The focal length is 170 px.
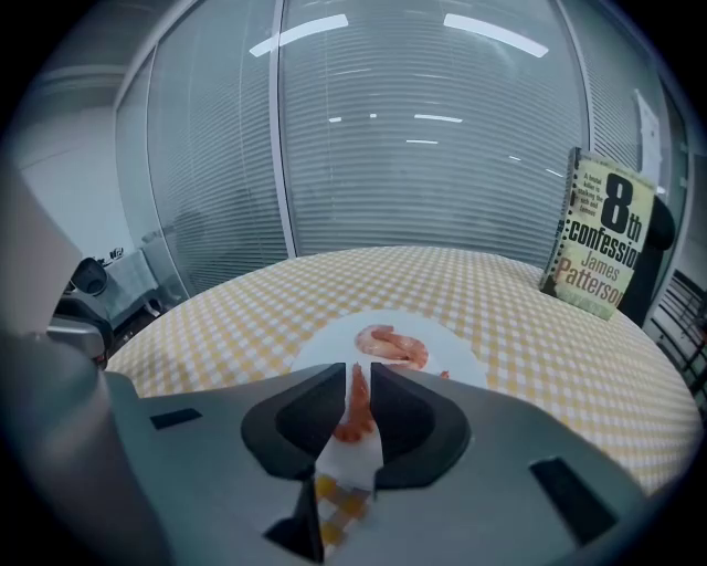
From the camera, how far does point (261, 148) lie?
0.43 m

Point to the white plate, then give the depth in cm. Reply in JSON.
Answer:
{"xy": [330, 337], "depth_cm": 15.6}

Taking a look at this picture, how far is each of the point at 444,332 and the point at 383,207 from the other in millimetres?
424

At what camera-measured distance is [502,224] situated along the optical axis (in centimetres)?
40.6

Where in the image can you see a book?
(602, 239)

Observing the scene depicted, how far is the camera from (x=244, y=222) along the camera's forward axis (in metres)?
0.58

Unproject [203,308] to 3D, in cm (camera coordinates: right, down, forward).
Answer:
(-23.7, 4.2, 21.0)

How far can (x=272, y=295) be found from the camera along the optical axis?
0.24 m

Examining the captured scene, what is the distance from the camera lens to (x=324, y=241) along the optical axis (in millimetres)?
569

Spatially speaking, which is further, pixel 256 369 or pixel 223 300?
pixel 223 300

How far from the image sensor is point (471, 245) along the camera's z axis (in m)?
0.46

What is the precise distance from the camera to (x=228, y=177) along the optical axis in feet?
1.63

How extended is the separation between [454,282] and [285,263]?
328 mm

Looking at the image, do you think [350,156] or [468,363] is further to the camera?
[350,156]

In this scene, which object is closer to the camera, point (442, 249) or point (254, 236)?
point (442, 249)

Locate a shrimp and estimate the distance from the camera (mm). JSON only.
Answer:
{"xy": [356, 410], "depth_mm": 108}

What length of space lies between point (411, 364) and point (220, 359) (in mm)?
186

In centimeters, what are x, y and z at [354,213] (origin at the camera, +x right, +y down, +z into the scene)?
(0.0, -21.5, 50.2)

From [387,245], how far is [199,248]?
0.97m

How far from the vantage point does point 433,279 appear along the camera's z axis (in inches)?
10.22
